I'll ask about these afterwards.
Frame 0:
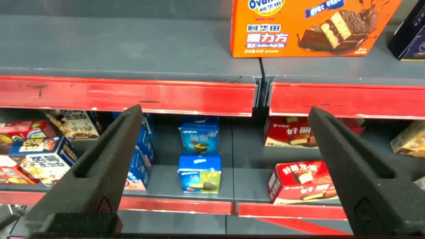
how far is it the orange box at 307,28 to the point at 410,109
6.3 inches
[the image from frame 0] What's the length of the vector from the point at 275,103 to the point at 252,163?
16.4 inches
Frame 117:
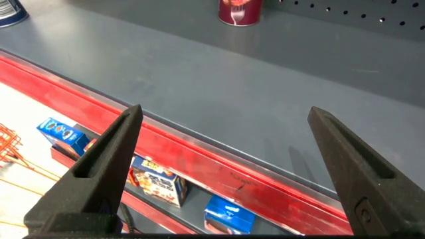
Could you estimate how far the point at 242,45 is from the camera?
10.9 inches
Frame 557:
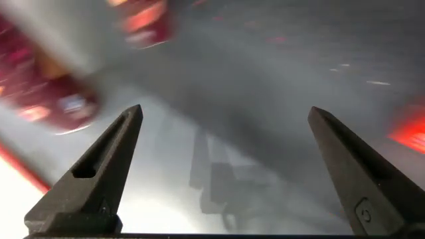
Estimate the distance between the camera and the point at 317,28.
12.4 inches
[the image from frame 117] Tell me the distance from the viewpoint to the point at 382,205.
2.7 inches
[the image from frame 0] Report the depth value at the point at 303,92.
10.2 inches
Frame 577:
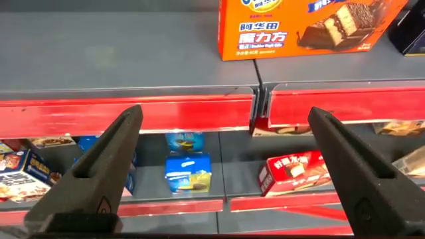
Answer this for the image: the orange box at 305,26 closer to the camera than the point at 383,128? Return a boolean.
True
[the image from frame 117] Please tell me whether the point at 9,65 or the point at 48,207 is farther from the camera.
The point at 9,65
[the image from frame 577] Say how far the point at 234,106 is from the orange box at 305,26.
4.3 inches
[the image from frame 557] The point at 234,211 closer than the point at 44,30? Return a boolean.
True
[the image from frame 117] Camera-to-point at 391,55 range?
10.7 inches
